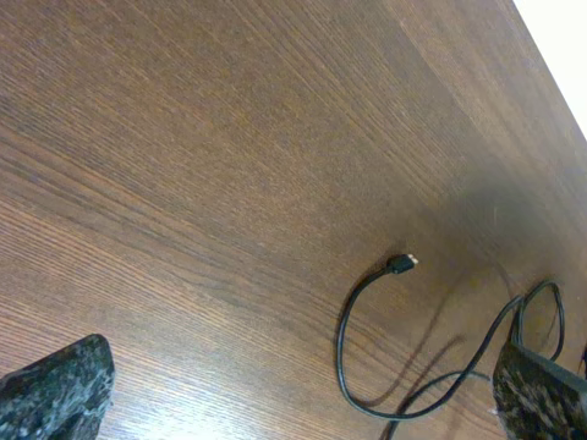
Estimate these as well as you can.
<question>When you look at this photo, can you tell me which of the two, the surface at (312,113) or the surface at (0,259), is positioned farther away from the camera that took it? Use a full sentence.</question>
<answer>Of the surface at (312,113) and the surface at (0,259), the one farther from the camera is the surface at (312,113).</answer>
<question>Camera-wise, the surface at (495,280) or the surface at (327,347), which is closer? Use a full sentence.</question>
<answer>Measured from the camera, the closer of the surface at (495,280) and the surface at (327,347) is the surface at (327,347).</answer>
<question>How long would a straight line from the surface at (312,113) to the surface at (391,363) be? Use a full sentence.</question>
<answer>In the real scene, the surface at (312,113) and the surface at (391,363) are separated by 252 mm, point to point.</answer>
<question>is the surface at (410,147) further away than 860 mm from cam</question>
<answer>no</answer>
<question>Distance between the surface at (410,147) and the surface at (549,75) please
Use a full sentence.</question>
<answer>Measured point to point, the surface at (410,147) and the surface at (549,75) are 260 mm apart.</answer>
<question>Assess if the surface at (549,75) is at a larger distance from the camera than the surface at (391,363).</question>
<answer>yes</answer>
